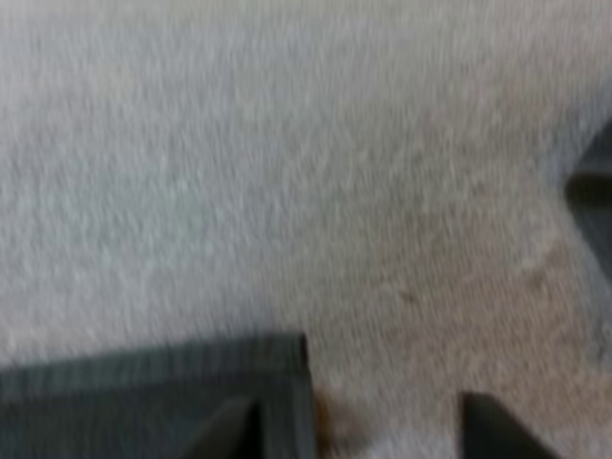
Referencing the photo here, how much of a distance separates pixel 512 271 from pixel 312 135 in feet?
0.344

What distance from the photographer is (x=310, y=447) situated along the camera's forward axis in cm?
26.6

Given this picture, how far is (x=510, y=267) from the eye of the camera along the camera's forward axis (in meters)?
0.284

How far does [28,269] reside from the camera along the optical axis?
0.296m

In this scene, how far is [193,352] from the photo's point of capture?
0.917 feet

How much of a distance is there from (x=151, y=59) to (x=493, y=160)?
163 mm

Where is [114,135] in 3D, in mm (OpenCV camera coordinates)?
(-86, -43, 309)

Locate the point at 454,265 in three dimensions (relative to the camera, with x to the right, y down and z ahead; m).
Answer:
(0.063, 0.015, 0.285)

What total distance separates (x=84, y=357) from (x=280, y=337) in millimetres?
82

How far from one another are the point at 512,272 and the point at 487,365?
40 millimetres

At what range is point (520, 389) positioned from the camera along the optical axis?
0.271 meters

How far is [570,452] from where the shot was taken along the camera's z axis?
264 millimetres

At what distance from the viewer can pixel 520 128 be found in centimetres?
29.9

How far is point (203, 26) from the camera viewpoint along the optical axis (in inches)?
12.60

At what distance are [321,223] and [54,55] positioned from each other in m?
0.150

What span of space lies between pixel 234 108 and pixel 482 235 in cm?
12.4

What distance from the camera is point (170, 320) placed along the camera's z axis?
0.286m

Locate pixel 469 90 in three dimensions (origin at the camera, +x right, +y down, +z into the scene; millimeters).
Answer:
(73, -62, 304)
